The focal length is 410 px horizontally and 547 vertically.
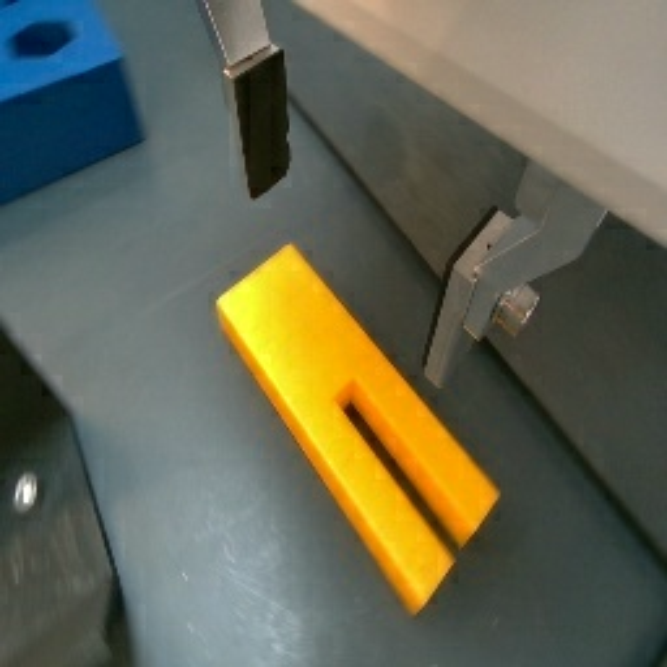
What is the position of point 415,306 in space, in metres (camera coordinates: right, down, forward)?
(0.055, -0.013, 0.249)

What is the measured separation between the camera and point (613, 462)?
0.192m

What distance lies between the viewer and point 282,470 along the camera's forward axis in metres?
0.202

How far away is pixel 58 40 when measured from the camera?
0.300 metres

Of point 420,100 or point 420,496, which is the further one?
point 420,100

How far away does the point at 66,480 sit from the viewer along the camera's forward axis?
0.189 meters

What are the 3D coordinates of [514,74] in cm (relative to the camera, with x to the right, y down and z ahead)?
(3.0, -3.1, 6.5)

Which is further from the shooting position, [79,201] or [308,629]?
[79,201]

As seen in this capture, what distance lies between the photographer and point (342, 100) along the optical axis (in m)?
0.299

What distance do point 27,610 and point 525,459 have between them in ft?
0.760

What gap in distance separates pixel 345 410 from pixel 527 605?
0.345ft

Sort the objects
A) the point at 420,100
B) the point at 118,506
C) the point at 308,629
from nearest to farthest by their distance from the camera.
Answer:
the point at 308,629, the point at 118,506, the point at 420,100

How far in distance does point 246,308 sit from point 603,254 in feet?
0.592

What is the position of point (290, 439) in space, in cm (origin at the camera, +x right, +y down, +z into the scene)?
(-1.8, 4.1, 20.9)

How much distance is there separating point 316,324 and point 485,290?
116 millimetres

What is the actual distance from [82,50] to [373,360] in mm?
256

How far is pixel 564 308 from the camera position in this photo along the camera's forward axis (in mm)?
206

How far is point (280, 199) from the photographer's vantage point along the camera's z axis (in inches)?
11.33

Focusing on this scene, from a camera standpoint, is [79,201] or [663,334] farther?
[79,201]

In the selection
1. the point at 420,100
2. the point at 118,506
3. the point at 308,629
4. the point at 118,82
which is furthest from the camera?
the point at 118,82

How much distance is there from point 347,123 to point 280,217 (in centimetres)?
7.4

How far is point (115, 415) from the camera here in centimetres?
21.2

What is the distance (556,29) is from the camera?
0.191 feet
